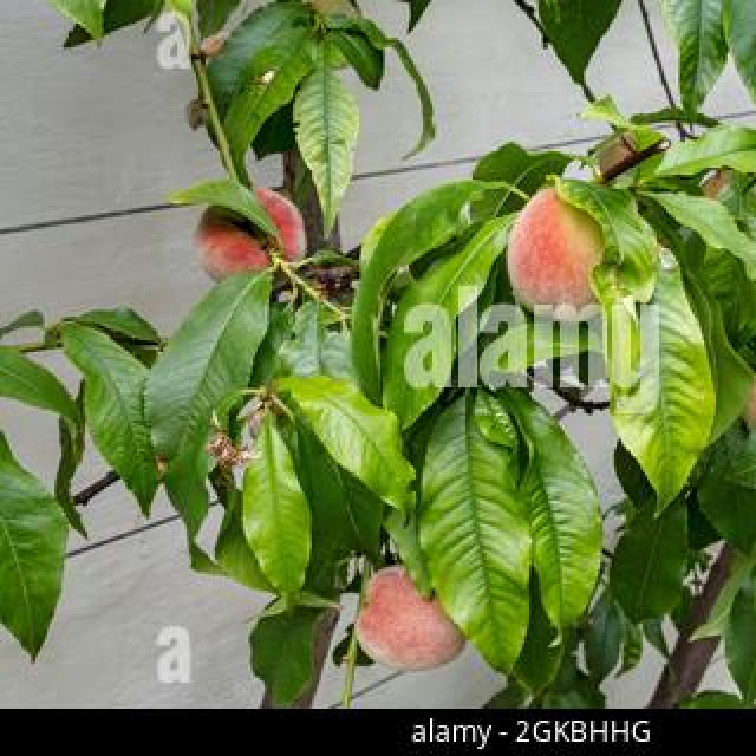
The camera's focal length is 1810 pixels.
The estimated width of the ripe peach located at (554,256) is 0.061 m.
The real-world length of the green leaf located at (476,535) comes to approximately 0.133 m.
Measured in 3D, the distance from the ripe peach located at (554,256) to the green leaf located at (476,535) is 0.149 m.
